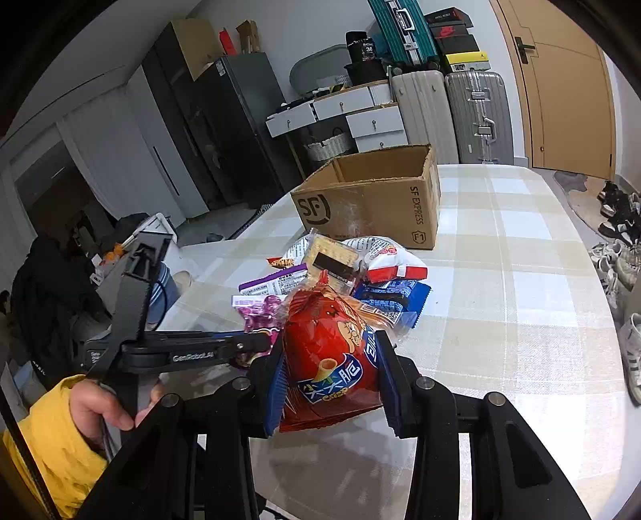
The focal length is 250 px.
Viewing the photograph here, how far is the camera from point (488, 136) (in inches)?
43.73

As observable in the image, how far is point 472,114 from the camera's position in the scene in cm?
106.8

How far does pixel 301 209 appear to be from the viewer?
36.9cm

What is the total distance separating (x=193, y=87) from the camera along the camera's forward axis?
1.611m

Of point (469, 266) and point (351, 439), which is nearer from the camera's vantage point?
point (351, 439)

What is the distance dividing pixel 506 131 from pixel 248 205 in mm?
2489

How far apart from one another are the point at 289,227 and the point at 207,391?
1.224ft

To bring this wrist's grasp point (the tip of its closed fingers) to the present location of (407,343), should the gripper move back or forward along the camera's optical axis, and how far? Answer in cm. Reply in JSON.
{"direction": "forward", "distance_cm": 9.0}

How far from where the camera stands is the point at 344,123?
64.75 inches

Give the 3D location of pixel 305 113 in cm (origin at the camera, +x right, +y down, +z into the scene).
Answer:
(-20.1, -125.8, 156.8)

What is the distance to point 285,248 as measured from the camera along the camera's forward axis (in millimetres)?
452

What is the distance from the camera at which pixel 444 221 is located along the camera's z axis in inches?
13.55

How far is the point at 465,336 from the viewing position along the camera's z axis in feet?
0.663

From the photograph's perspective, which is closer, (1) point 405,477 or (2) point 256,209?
(1) point 405,477

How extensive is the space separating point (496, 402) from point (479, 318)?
0.177 meters

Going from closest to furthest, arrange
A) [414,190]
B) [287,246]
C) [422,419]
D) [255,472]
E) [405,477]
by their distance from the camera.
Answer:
1. [422,419]
2. [405,477]
3. [255,472]
4. [414,190]
5. [287,246]

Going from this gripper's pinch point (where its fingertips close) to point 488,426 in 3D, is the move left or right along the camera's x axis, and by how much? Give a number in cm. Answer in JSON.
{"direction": "right", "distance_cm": 4.5}

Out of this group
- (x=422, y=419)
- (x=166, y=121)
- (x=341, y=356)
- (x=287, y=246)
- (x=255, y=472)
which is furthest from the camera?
(x=166, y=121)

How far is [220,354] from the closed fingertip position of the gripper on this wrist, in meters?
0.093

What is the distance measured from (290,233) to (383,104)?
139.9 cm

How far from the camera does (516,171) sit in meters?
0.412

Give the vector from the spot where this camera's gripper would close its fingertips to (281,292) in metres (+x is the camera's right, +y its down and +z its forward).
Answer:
(-0.058, -0.021, 0.151)

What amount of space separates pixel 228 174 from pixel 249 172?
1.107ft

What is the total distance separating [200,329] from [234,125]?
2.204 metres

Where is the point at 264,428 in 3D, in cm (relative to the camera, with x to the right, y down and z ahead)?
(-2.0, 4.4, 6.1)

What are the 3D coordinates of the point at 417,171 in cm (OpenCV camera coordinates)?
(15.3, -19.0, 39.2)

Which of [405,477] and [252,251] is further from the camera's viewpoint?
[252,251]
